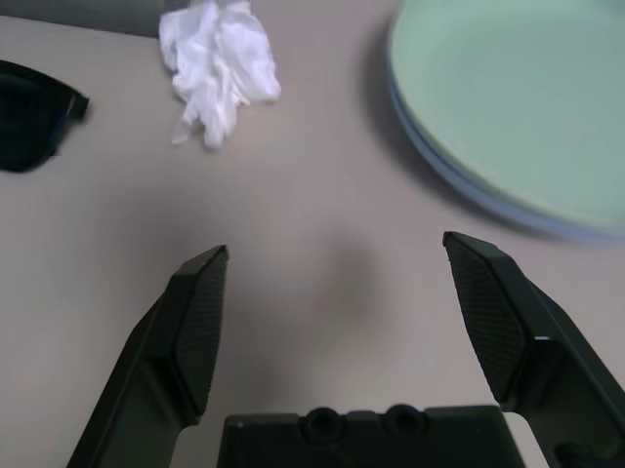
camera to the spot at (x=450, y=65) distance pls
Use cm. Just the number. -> 21.9
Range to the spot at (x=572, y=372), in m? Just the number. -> 0.068
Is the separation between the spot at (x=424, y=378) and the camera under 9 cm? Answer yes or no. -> no
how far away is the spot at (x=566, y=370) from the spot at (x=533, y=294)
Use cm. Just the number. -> 1.8
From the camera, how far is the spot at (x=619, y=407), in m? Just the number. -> 0.059
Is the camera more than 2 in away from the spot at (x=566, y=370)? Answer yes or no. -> yes
